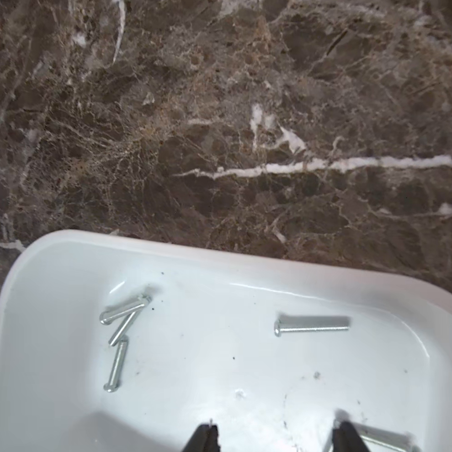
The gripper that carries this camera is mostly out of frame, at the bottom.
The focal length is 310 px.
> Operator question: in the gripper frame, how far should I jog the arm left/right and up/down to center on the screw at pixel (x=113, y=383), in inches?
left 4.3in; down 3.0in
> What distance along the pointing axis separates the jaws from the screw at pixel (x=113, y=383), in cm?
9.5cm
